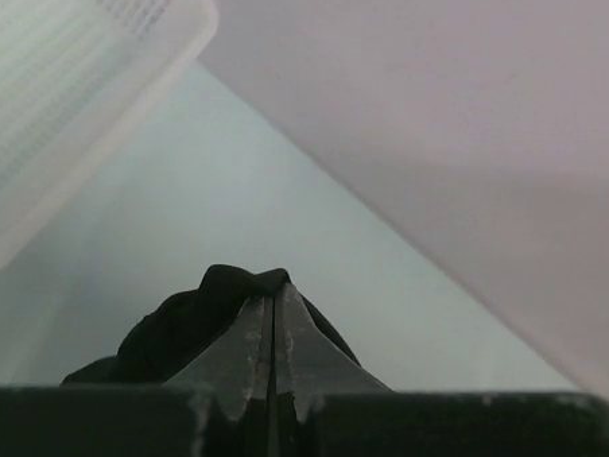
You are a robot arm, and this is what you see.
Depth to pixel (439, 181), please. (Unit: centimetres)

62.4 cm, roughly.

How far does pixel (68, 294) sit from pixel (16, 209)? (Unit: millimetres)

Estimated: 98 mm.

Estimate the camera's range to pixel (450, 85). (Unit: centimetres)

It's roughly 50.9 cm from the lens.

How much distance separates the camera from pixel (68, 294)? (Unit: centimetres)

It's 45.0 cm away.

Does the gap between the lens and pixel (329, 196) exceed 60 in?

no

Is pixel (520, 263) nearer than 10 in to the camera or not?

no

